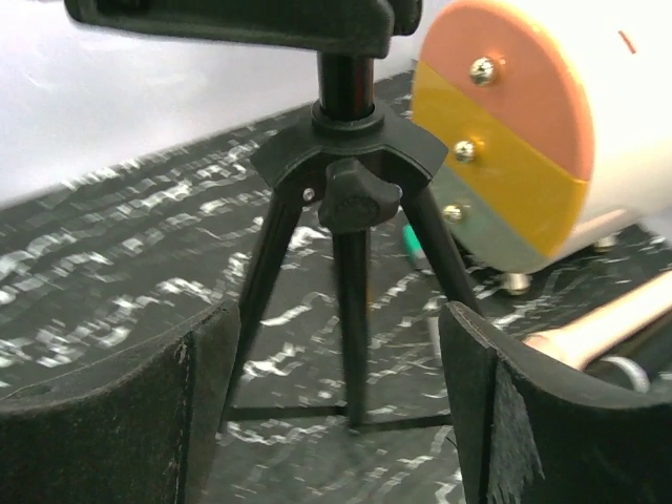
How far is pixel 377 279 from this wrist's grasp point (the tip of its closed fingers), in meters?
0.336

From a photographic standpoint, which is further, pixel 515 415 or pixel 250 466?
pixel 250 466

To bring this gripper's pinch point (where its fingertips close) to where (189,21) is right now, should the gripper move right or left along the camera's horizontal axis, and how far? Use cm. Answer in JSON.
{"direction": "left", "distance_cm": 4.1}

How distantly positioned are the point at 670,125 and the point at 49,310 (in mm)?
586

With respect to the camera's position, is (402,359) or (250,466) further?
(402,359)

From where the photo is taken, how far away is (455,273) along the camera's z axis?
18.8 centimetres

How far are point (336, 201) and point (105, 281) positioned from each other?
17.35 inches

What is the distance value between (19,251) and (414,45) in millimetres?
681

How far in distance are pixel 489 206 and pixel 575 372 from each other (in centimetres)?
34.6

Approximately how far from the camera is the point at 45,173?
614mm

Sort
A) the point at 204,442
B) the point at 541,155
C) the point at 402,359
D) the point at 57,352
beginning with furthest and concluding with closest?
the point at 57,352 → the point at 402,359 → the point at 541,155 → the point at 204,442

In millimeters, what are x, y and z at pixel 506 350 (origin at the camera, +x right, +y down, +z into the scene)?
(37, 21, 95)

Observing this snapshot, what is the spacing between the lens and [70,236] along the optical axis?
1.816 feet

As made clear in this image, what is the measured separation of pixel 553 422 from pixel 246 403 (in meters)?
0.371

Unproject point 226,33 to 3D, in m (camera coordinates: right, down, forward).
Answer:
(-0.030, -0.061, 0.128)

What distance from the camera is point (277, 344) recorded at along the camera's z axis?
438 millimetres

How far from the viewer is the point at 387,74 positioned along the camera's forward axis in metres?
0.807

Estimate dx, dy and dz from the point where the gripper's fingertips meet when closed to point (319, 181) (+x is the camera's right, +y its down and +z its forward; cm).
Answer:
(-0.6, -4.4, 0.9)

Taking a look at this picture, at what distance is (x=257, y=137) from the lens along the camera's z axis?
67.1 centimetres

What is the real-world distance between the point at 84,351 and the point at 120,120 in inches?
13.04

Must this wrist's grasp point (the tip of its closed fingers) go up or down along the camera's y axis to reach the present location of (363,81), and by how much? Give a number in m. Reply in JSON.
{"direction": "up", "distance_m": 0.074}

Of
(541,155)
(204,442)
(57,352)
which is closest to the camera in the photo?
(204,442)

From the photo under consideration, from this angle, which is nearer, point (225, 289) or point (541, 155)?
point (541, 155)

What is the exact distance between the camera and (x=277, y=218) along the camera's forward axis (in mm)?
171

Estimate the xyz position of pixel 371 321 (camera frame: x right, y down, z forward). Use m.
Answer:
(0.035, 0.069, 0.448)

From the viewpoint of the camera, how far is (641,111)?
0.305m

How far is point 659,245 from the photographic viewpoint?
19.36 inches
